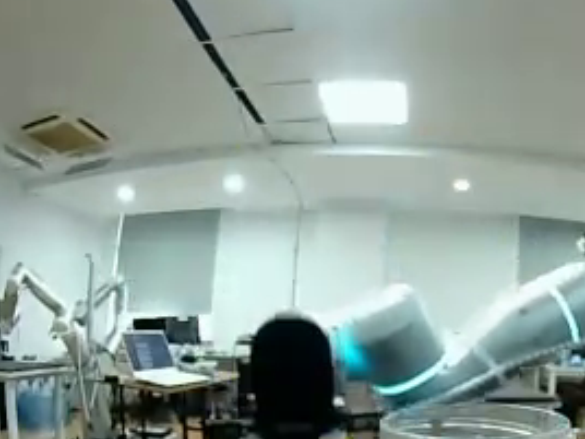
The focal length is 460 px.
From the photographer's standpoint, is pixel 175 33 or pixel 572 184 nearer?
pixel 175 33

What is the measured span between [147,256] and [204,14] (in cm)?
261.8

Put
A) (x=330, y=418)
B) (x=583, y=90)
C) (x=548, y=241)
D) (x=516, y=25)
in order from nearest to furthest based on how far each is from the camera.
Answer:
1. (x=330, y=418)
2. (x=516, y=25)
3. (x=583, y=90)
4. (x=548, y=241)

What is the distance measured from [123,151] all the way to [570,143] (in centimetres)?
310.2

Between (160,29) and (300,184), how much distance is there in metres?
1.791

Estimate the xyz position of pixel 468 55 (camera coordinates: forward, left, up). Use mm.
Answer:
(2016, -750, 816)

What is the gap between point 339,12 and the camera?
1.889m

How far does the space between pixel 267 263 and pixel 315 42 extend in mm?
2089

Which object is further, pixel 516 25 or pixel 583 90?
pixel 583 90

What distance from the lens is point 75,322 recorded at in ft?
7.432

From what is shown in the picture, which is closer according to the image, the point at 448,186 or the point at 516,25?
the point at 516,25

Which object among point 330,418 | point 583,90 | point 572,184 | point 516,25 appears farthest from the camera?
point 572,184

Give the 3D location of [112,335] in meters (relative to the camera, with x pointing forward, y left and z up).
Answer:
(2.482, 1.069, -0.564)

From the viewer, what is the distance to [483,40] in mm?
1883

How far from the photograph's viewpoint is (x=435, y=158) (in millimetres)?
2883

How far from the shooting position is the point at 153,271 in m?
4.053

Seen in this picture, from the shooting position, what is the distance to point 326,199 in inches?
147.96

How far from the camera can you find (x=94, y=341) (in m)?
2.266

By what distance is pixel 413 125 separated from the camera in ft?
8.909

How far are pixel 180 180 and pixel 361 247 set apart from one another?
1.552m

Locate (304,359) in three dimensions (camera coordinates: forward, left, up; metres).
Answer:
(0.377, -0.008, -0.115)

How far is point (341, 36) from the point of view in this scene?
6.716 ft

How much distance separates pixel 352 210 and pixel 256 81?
1638mm
